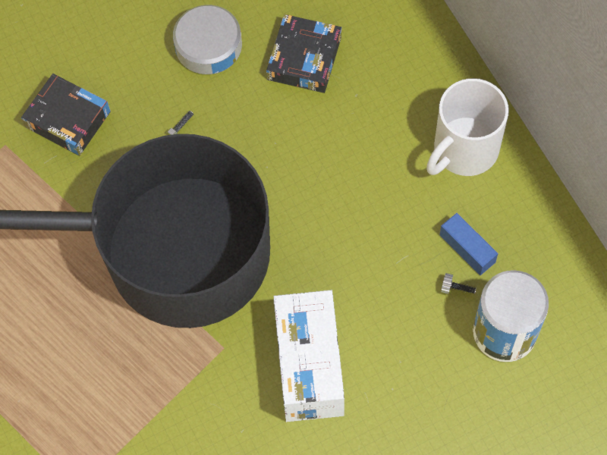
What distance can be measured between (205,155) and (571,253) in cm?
45.0

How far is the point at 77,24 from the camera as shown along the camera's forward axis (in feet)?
6.197

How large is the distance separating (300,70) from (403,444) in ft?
1.577

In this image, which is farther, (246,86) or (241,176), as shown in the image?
(246,86)

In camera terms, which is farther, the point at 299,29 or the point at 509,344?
the point at 299,29

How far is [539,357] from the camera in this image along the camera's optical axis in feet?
5.594

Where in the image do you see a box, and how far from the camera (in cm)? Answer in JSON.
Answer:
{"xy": [304, 53], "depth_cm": 183.5}

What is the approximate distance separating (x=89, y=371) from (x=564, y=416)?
1.796 feet

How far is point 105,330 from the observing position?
172.8 cm

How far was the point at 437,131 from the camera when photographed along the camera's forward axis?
5.779 ft

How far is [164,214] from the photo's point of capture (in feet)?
5.836

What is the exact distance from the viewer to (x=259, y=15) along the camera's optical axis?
188.9cm

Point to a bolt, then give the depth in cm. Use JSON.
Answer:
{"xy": [457, 286], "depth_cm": 172.4}

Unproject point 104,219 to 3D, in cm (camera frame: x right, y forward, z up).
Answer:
(-23.2, 171.5, 0.9)

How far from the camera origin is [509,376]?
1697mm

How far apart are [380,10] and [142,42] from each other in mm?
307

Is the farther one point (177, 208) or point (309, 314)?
point (177, 208)

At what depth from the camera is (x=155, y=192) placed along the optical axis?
5.875 ft

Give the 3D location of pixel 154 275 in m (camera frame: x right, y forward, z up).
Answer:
(-0.177, 1.749, -0.057)
